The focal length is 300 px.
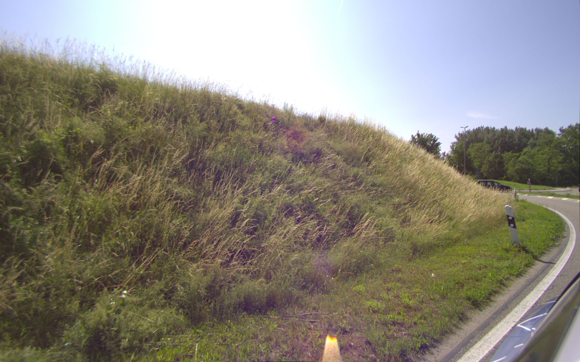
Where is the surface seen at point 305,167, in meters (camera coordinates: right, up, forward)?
(0.55, 0.27, 8.75)

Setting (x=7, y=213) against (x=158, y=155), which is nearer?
(x=7, y=213)

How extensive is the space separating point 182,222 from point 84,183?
1740mm

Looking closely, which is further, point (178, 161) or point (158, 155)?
point (158, 155)

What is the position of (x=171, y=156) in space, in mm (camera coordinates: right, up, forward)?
(-2480, 438, 6507)

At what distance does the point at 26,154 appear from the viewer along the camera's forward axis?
4.56m

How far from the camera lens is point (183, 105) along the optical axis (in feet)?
29.9

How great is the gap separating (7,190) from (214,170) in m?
3.51

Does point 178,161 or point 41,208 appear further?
point 178,161

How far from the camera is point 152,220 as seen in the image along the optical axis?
4815 mm

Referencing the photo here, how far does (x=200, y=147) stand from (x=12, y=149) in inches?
144

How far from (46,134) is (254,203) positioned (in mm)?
3536

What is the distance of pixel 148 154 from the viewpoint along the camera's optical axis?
660cm

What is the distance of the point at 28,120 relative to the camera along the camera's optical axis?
5.40m

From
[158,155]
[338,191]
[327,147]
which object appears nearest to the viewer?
[158,155]

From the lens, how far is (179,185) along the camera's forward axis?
19.6ft

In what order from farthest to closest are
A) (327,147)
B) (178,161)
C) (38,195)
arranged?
(327,147) → (178,161) → (38,195)

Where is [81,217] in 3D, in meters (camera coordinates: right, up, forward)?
(-2.91, -0.54, 4.26)

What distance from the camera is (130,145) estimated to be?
6.48m

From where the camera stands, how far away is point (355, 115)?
1877 centimetres

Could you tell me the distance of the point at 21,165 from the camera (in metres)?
4.59

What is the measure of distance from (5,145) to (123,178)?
67.2 inches

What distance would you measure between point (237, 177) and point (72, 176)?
10.7ft
